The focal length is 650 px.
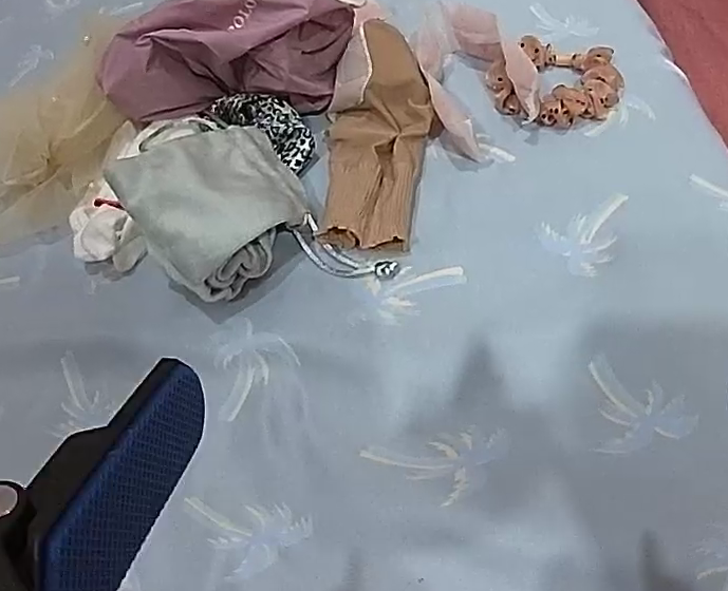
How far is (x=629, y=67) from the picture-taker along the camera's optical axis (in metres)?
0.353

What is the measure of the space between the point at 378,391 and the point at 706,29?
440 mm

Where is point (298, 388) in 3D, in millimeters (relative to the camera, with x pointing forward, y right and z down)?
(283, -29, 41)

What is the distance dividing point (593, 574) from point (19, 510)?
0.679 feet

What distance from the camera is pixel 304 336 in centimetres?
29.6

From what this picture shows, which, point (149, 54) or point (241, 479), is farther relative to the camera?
point (149, 54)

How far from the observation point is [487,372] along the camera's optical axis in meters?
0.272

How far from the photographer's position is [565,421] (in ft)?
0.834

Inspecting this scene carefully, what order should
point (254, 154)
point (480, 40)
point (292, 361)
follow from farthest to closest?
point (480, 40), point (254, 154), point (292, 361)

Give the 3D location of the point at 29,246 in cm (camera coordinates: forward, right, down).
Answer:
(35.5, -20.3, -2.0)

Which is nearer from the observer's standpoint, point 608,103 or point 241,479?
point 241,479

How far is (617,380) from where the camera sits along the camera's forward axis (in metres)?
0.258

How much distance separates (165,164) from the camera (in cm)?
29.5

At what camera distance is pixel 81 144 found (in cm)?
33.9

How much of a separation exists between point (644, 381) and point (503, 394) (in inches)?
2.36

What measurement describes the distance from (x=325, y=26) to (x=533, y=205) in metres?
0.148

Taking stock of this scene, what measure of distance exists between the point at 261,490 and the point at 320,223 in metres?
0.136

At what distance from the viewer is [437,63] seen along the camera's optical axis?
1.169 ft

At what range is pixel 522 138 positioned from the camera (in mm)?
337

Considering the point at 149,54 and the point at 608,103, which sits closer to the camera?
the point at 149,54

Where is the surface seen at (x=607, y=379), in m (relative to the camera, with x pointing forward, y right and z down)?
(0.260, 0.100, 0.038)

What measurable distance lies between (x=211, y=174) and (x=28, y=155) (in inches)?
4.82

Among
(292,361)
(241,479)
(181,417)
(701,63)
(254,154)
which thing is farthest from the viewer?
(701,63)
